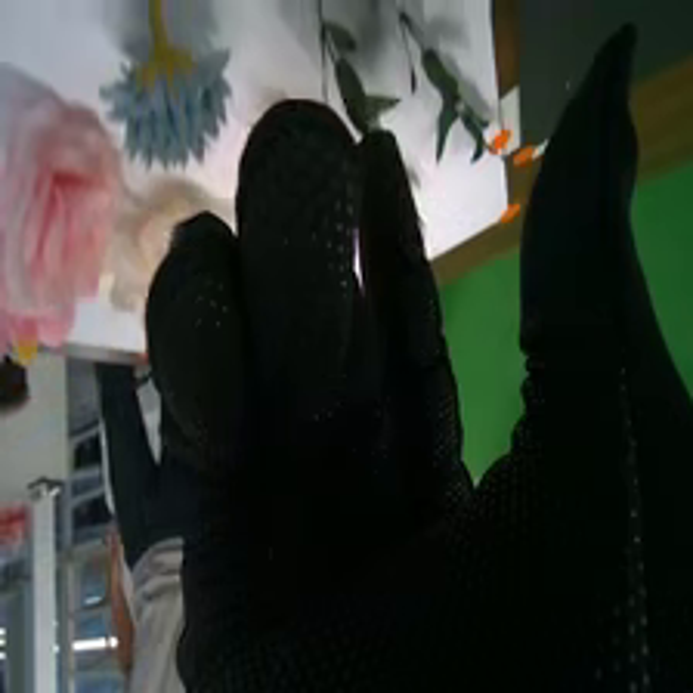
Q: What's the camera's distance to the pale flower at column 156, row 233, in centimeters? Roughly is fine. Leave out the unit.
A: 18
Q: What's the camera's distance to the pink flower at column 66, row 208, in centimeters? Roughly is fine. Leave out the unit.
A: 13
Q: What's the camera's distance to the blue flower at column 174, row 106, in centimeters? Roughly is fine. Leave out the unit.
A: 11
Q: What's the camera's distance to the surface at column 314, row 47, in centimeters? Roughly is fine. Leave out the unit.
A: 13
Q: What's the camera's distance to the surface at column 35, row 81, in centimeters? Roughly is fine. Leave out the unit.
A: 11
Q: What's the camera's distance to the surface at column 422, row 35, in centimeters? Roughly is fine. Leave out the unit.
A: 13
